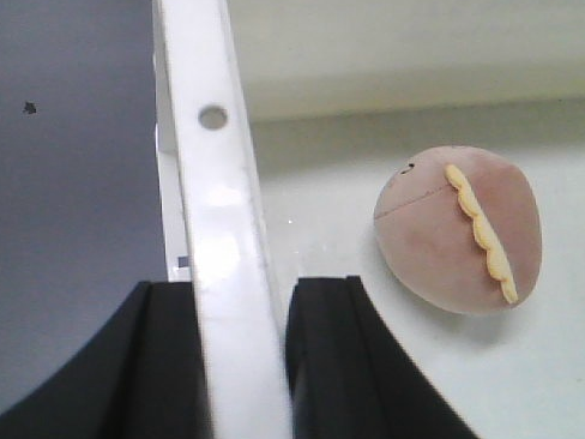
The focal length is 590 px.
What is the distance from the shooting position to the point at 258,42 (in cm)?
28.1

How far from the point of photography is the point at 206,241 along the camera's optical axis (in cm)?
10.4

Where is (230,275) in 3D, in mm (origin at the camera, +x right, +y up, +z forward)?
(-11, -9, 101)

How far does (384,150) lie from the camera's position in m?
0.38

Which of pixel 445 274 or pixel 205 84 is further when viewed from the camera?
pixel 445 274

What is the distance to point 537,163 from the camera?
0.40 meters

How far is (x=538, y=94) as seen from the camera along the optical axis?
41.0 cm

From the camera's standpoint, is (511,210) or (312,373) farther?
(511,210)

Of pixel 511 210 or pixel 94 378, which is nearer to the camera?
pixel 94 378

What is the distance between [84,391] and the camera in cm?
7.6

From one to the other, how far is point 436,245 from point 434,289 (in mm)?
23

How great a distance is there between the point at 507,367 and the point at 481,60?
0.17 metres

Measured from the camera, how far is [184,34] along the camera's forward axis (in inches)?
4.68

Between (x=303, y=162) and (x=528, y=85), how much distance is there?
15.6 centimetres

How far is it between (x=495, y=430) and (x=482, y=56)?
0.20 metres

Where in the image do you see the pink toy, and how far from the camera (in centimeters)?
(457,226), 29.2 centimeters

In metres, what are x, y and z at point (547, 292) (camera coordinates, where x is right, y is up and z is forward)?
(0.147, -0.041, 0.364)

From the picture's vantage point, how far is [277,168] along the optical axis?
0.37 m
